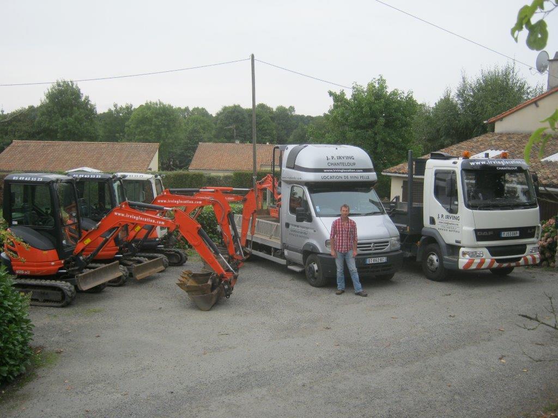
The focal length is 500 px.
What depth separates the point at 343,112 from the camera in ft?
95.7

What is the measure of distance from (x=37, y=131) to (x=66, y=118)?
397 cm

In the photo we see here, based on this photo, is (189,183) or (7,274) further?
(189,183)

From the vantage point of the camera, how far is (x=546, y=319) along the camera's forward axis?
846cm

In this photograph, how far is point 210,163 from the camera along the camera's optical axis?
5841cm

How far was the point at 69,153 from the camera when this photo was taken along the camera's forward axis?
47438 millimetres

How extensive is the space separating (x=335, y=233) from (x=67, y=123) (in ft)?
211

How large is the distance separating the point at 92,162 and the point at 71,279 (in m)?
39.5

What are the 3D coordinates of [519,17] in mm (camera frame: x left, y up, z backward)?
(-1155, 922, -2404)

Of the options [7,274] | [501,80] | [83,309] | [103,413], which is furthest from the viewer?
[501,80]

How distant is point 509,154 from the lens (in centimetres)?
1900

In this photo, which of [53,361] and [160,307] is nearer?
[53,361]

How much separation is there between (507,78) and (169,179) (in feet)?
80.8

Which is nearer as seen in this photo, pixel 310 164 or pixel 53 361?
pixel 53 361

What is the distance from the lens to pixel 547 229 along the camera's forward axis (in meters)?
13.3

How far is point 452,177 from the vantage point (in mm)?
10820

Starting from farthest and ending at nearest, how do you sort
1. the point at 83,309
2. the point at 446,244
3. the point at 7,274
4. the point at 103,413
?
the point at 446,244 → the point at 83,309 → the point at 7,274 → the point at 103,413

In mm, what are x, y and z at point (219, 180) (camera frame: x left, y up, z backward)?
(4807, 2305, -40250)

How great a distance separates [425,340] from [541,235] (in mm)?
7701

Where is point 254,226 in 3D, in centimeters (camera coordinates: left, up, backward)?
(66, -46, -1352)

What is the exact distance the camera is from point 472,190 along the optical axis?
35.0 ft

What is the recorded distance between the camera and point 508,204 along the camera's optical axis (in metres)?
10.8

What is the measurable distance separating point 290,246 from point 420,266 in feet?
12.7
